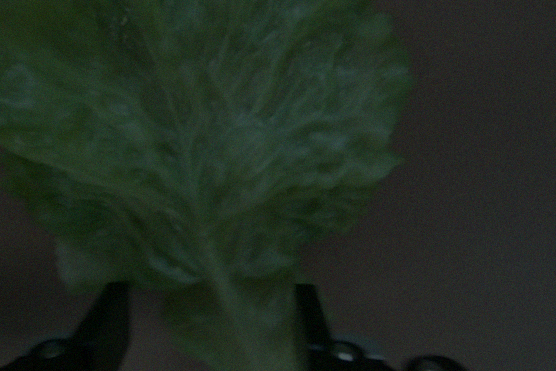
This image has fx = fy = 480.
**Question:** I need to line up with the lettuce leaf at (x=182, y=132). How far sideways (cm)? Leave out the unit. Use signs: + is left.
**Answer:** 0.6

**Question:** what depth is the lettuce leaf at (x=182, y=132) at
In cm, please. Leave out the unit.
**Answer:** 12.0

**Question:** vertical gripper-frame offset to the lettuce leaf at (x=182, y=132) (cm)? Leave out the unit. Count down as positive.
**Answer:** -6.5

